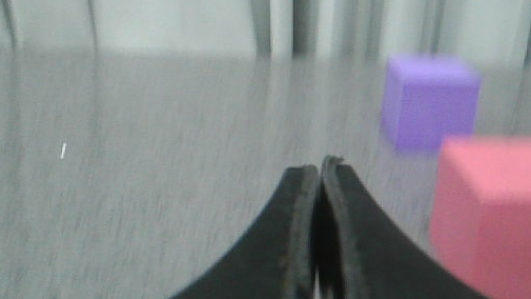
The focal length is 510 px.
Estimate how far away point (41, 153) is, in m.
0.374
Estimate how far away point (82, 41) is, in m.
0.636
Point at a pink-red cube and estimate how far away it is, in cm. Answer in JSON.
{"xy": [516, 218], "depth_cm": 23.7}
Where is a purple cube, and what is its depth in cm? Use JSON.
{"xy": [429, 103], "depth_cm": 39.8}
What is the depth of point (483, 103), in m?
0.529
